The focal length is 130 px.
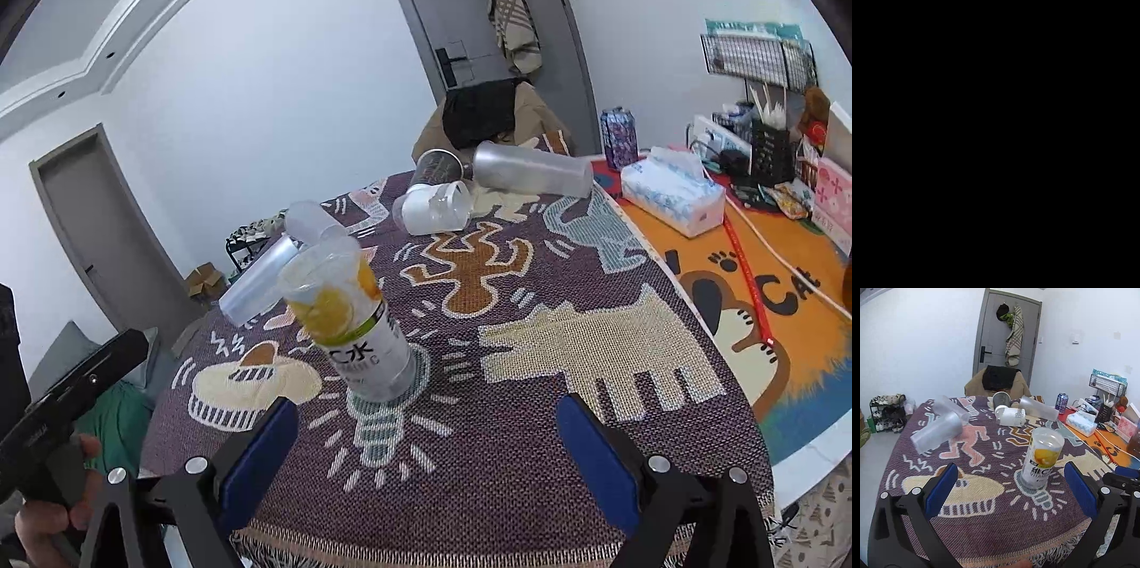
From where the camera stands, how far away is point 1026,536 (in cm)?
17.6

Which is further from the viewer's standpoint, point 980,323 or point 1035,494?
point 980,323

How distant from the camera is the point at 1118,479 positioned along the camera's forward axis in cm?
11.6

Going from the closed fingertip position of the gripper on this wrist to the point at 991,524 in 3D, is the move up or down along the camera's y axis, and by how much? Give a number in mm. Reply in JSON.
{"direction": "down", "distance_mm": 144}

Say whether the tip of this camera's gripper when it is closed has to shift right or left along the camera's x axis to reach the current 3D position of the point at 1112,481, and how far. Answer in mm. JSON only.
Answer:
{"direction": "right", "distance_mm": 147}

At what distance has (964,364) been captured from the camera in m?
1.65

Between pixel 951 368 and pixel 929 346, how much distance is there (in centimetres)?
47.5

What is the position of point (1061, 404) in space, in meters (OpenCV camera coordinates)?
(0.342, -0.134, 0.677)

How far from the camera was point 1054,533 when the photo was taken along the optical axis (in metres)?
0.17

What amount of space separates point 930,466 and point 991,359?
175.3 cm

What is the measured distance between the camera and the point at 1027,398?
0.60 m

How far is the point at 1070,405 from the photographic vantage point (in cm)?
122.2

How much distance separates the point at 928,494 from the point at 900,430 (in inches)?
80.99

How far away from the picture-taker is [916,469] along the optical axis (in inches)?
10.90

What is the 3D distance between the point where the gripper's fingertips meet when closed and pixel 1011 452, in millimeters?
252

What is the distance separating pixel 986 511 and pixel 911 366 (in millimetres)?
1983

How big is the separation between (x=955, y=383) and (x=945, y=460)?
166.5 centimetres

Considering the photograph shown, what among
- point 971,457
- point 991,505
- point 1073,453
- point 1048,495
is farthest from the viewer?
point 1073,453

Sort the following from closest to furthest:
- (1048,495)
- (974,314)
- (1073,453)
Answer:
(1048,495) < (1073,453) < (974,314)

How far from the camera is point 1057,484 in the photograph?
286mm

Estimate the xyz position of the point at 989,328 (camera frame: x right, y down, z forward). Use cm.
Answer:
(-17.8, -135.2, 143.9)

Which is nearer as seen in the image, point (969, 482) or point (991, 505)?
point (991, 505)

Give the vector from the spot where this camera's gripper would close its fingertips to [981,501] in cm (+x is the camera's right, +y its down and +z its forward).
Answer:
(-5.0, 11.6, 10.7)

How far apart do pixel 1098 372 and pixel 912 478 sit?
118.1 cm

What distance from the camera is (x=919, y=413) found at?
50.2cm

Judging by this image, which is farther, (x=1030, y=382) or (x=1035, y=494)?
(x=1030, y=382)

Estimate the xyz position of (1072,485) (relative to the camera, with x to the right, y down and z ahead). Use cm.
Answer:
(5.8, 4.7, 8.8)
